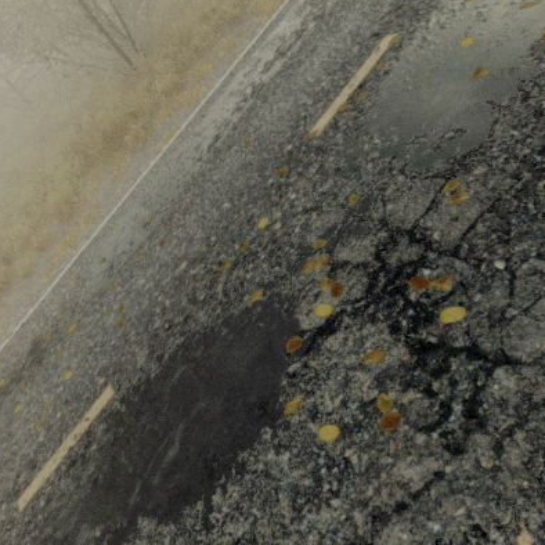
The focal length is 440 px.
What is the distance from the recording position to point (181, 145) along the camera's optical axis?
7.26 m

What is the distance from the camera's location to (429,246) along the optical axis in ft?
11.1

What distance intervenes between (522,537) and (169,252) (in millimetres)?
4278

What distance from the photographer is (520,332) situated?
2.73 metres

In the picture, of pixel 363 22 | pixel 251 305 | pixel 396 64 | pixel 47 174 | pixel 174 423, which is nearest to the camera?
pixel 174 423

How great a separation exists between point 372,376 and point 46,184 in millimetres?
10892

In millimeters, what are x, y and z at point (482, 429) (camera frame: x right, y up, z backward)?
(1131, -868, -2542)

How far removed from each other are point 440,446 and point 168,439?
2.14 meters

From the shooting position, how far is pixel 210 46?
9.93 meters

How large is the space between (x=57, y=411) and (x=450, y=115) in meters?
4.96

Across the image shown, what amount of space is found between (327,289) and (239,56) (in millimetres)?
6194

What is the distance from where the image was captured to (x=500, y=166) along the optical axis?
3.47 meters

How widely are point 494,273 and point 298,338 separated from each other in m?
1.40

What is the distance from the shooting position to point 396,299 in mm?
3273

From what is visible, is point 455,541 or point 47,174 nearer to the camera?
point 455,541

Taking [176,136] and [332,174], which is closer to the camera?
[332,174]

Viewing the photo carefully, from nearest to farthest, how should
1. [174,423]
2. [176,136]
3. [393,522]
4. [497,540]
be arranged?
1. [497,540]
2. [393,522]
3. [174,423]
4. [176,136]

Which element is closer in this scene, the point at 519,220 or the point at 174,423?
the point at 519,220

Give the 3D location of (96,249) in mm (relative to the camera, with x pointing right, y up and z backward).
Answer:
(-2872, 363, -6886)

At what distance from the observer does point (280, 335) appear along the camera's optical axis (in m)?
3.62

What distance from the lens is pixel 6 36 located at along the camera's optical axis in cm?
1727

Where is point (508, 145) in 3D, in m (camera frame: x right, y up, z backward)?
(1.71, 0.93, -3.54)

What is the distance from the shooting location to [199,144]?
22.3 ft
